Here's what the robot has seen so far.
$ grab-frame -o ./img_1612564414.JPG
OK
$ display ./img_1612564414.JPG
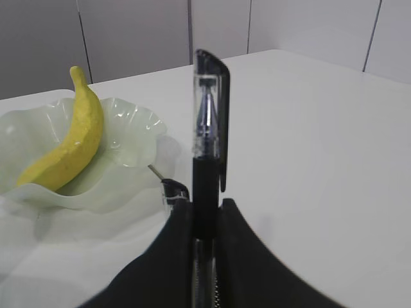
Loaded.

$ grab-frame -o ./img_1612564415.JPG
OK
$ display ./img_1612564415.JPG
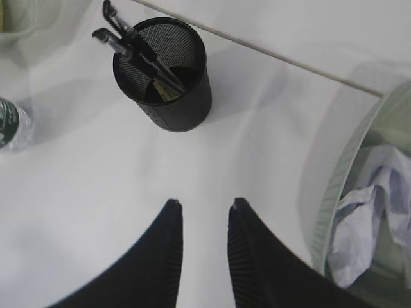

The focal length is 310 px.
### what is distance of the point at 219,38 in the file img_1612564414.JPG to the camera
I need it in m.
1.21 metres

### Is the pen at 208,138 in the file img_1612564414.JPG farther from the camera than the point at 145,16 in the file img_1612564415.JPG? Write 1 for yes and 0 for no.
0

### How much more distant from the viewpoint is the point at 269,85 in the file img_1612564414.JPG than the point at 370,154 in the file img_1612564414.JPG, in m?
0.25 metres

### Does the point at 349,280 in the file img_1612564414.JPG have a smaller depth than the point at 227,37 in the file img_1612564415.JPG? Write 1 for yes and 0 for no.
1

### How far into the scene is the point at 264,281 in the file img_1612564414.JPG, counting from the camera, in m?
0.07 metres

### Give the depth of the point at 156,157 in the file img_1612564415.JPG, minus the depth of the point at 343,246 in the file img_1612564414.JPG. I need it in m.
0.07 metres

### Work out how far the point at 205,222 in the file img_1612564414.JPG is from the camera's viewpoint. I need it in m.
0.11 metres

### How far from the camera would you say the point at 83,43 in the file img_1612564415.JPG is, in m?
0.40 metres

